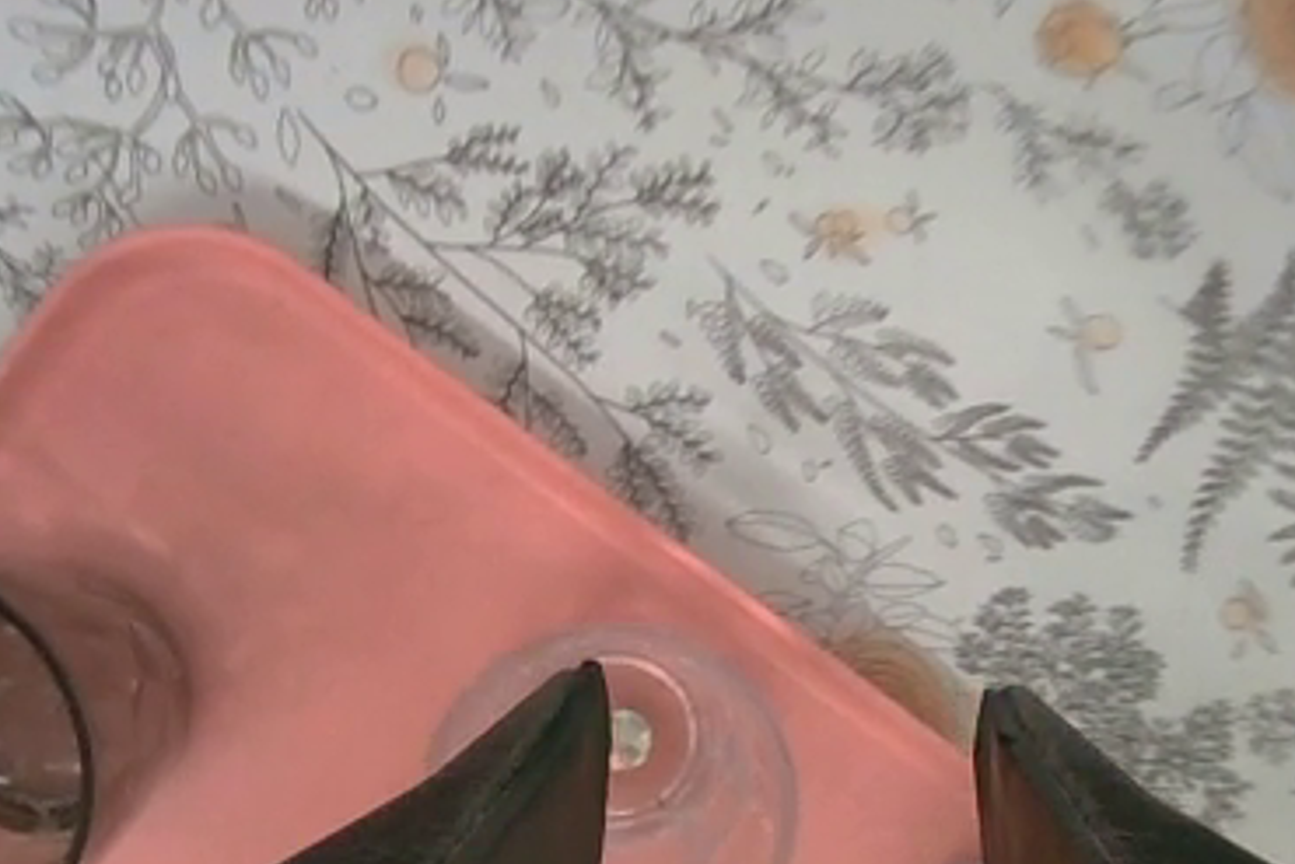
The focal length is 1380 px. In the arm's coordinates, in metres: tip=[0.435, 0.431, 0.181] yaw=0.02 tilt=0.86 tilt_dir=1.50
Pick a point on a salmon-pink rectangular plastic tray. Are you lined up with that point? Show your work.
Salmon-pink rectangular plastic tray: pixel (197, 432)
Where the gripper would land, going straight down: (725, 611)
Error right in the picture ≈ -0.111 m
Error up in the picture ≈ 0.037 m
Picture right, in the arm's axes = (cos(yaw), sin(yaw)) = (cos(0.02), sin(0.02)) = (1.000, 0.020)
Picture up, in the arm's axes = (-sin(yaw), cos(yaw)) = (-0.020, 1.000)
Move = error right × picture right + error up × picture up = -0.111 × (1.000, 0.020) + 0.037 × (-0.020, 1.000) = (-0.112, 0.035) m
Goal = tip + move = (0.435, 0.431) + (-0.112, 0.035) = (0.323, 0.466) m
Distance to move = √((-0.112)² + 0.035²) = 0.117 m
Lined up (within 0.02 m)? 0.117 ≥ 0.02, so no
